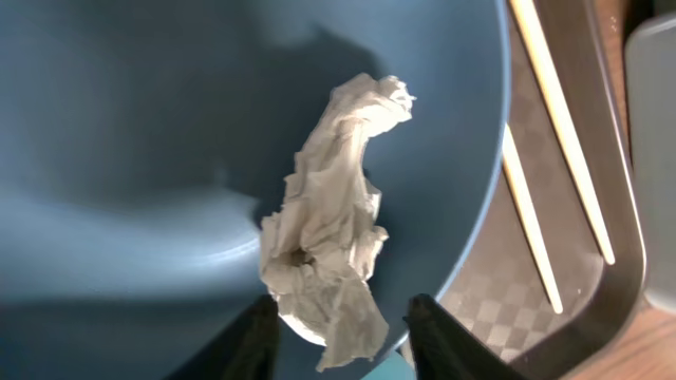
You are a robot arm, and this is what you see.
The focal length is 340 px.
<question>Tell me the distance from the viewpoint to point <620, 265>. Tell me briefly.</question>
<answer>Its depth is about 187 millimeters.</answer>
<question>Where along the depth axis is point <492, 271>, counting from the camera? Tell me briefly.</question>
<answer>I'd estimate 176 millimeters.</answer>
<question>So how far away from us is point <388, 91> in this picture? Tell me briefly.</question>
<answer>Around 109 millimeters.</answer>
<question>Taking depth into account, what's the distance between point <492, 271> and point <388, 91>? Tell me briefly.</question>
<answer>I'd say 118 millimeters.</answer>
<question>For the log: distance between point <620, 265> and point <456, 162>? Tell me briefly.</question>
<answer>Around 147 millimeters.</answer>
